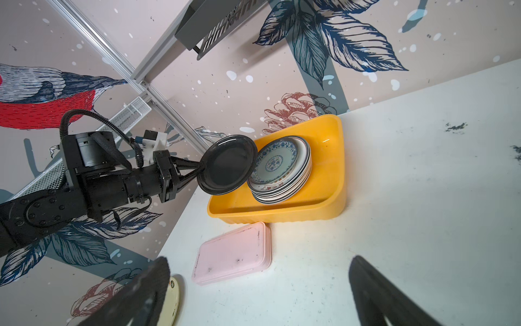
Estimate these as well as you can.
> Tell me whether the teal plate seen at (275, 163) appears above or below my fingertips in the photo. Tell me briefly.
In the photo, the teal plate seen at (275, 163) is above the fingertips.
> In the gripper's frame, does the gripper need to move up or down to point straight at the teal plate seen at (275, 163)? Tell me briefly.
Move the gripper down.
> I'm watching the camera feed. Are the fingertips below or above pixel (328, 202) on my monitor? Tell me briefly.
In the picture, the fingertips are below pixel (328, 202).
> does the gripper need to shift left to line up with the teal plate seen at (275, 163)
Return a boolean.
False
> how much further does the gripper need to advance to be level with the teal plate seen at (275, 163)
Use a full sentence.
Ignoring sideways offset, the teal plate seen at (275, 163) is ahead of the fingertips along the gripper's axis by 14.1 inches.
